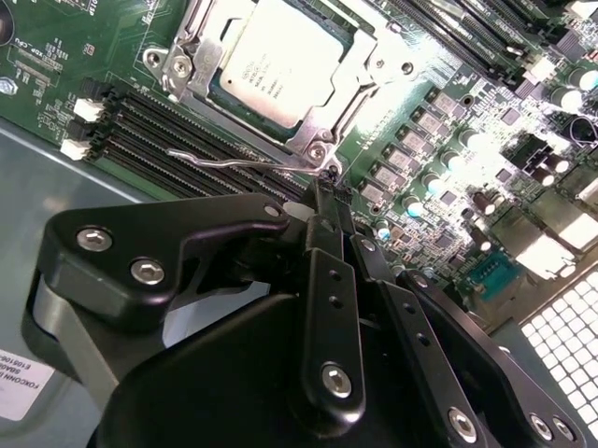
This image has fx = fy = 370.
Q1. The point at (45,343) — depth? (in inches) Roughly is fine. Write numbers in words.
A1. three inches

Q2. Does the point at (357,270) appear closer to the camera than the point at (574,236) in this picture?
A2. yes

Q3. i need the depth for the cpu cover at (217,49)
(in inches) Roughly is fine. Write numbers in words.
A3. six inches

Q4. need distance the point at (596,367) to the cpu cover at (217,49)
(in inches) Roughly is fine. Write numbers in words.
A4. eight inches

Q5. Report the depth value at the point at (462,44). (in inches) Roughly is fine. Write numbers in words.
A5. six inches

